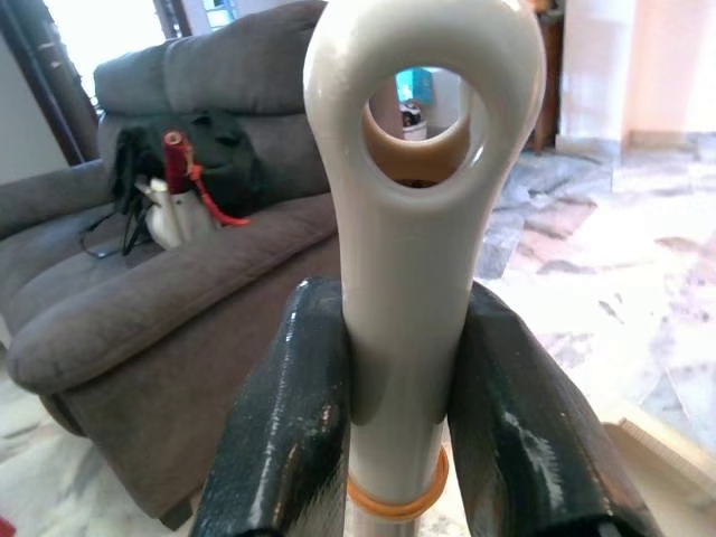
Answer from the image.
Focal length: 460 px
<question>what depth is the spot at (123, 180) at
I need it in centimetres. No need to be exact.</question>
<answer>The z-distance from the camera to the spot at (123, 180) is 108 centimetres.</answer>
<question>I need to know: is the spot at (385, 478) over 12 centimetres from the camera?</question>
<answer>nope</answer>
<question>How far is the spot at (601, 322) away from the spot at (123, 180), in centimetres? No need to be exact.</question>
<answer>The distance from the spot at (601, 322) to the spot at (123, 180) is 128 centimetres.</answer>
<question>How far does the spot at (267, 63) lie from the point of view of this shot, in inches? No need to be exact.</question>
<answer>Seen from the camera, the spot at (267, 63) lies at a depth of 36 inches.</answer>
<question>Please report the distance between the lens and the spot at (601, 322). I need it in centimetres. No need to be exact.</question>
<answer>Along the camera's viewing axis, the spot at (601, 322) is 123 centimetres out.</answer>
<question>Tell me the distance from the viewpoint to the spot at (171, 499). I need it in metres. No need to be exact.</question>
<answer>The estimated depth of the spot at (171, 499) from the camera is 0.87 metres.</answer>
